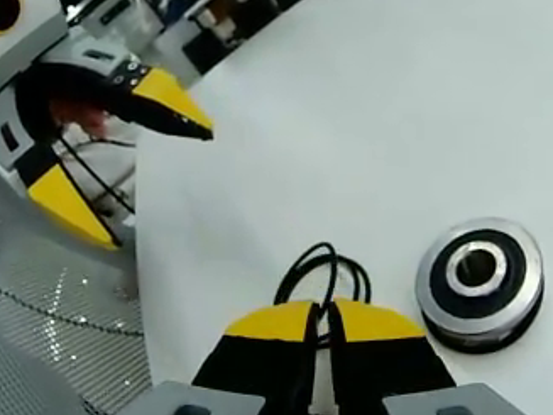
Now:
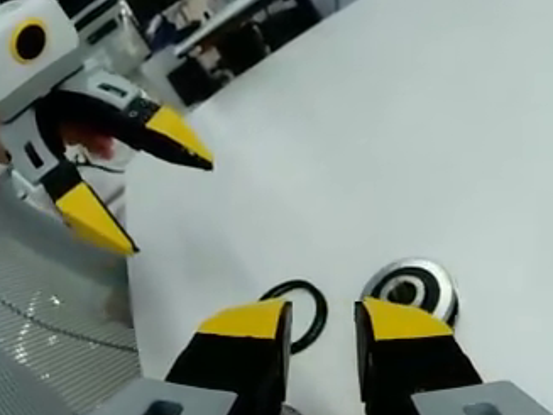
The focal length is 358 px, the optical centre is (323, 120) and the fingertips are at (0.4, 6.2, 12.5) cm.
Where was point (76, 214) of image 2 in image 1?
[47, 202]
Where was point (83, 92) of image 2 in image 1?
[67, 61]
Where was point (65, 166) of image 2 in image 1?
[39, 148]
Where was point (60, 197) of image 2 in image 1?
[32, 183]
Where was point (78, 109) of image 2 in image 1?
[66, 82]
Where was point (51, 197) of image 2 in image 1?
[25, 183]
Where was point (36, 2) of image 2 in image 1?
out of view
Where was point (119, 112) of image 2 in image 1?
[104, 79]
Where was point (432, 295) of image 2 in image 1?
[515, 264]
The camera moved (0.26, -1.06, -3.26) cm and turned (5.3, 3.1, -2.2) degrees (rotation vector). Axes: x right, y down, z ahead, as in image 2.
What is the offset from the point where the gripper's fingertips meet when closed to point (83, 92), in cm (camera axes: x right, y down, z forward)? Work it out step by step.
In image 1: (67, 61)
Lens distortion: too large to triangulate
Depth by eye ≈ 20.2 cm
Right of the camera ≈ -16.2 cm
Down from the camera ≈ -1.9 cm
From the fingertips = (right, down, depth) − fingertips = (-16.2, -1.9, 20.2) − (0.4, 6.2, 12.5) = (-16.6, -8.1, 7.7) cm
Between the fingers? no
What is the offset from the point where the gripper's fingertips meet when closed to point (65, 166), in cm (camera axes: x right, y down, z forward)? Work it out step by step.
In image 1: (39, 148)
Lens distortion: too large to triangulate
Depth by eye ≈ 16.0 cm
Right of the camera ≈ -14.4 cm
Down from the camera ≈ 2.5 cm
From the fingertips = (right, down, depth) − fingertips = (-14.4, 2.5, 16.0) − (0.4, 6.2, 12.5) = (-14.8, -3.7, 3.5) cm
Between the fingers? no
